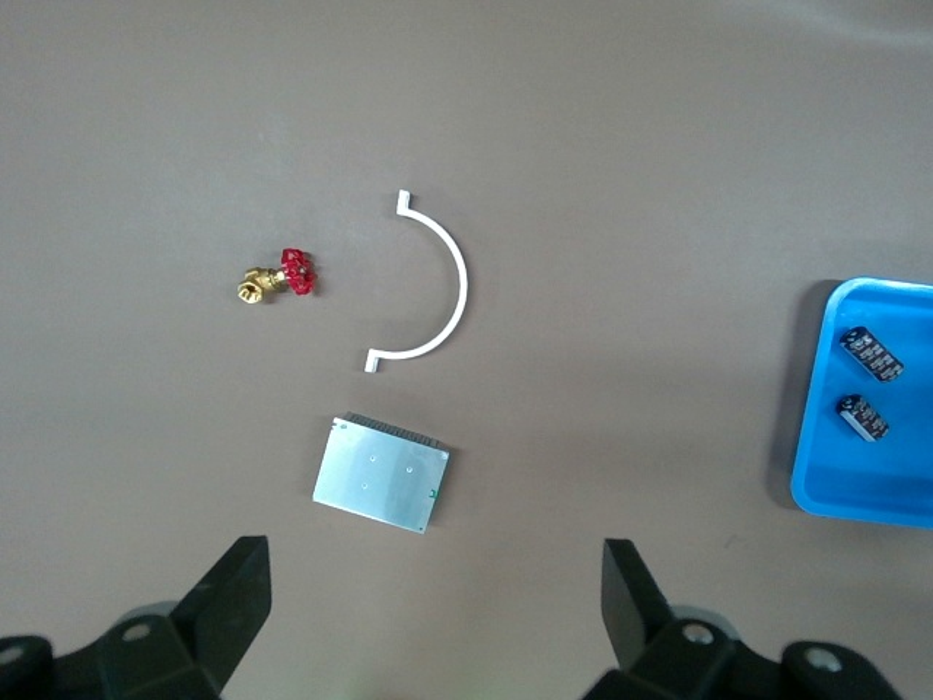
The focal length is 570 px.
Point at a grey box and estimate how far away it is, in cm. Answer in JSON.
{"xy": [381, 474], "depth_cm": 61.5}
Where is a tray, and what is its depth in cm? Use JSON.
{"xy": [850, 477], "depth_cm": 64.5}
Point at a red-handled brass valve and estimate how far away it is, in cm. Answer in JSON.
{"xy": [260, 280], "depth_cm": 59.9}
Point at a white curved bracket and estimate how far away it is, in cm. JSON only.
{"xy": [403, 210], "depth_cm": 59.7}
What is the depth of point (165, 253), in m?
0.626
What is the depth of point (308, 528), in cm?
66.4
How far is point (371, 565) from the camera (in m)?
0.669
